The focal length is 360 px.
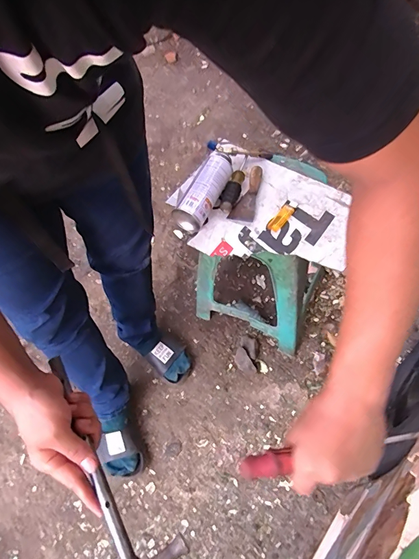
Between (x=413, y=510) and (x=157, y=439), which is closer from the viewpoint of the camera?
(x=413, y=510)

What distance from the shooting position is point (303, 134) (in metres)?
0.265

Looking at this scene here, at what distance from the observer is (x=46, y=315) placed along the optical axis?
2.108 feet

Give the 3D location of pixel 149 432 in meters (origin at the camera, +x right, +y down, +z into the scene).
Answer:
(-0.168, 0.429, 1.016)

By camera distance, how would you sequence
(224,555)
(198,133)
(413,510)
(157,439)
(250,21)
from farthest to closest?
(198,133)
(157,439)
(224,555)
(413,510)
(250,21)

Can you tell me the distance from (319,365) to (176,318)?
46.0cm

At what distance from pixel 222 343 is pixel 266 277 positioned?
0.878ft

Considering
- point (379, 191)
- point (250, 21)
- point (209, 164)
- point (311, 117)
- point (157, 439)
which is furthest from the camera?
point (157, 439)

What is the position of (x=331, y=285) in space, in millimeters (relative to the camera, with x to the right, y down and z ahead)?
(390, 20, 1160)

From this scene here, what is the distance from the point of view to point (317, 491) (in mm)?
922

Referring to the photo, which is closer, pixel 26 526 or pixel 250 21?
pixel 250 21

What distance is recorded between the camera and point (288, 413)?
3.274ft

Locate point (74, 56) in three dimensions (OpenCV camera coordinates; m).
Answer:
(-0.079, -0.130, 0.212)

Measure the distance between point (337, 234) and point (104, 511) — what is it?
58.4cm

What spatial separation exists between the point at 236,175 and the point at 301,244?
213 millimetres

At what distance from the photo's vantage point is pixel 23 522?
37.09 inches

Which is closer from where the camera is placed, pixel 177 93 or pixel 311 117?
pixel 311 117

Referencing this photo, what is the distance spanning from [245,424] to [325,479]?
2.322ft

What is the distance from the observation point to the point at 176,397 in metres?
1.051

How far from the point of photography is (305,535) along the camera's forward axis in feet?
2.904

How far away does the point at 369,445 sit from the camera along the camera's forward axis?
340mm

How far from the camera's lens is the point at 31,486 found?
97.7 cm

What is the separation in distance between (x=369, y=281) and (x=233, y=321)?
2.813 ft
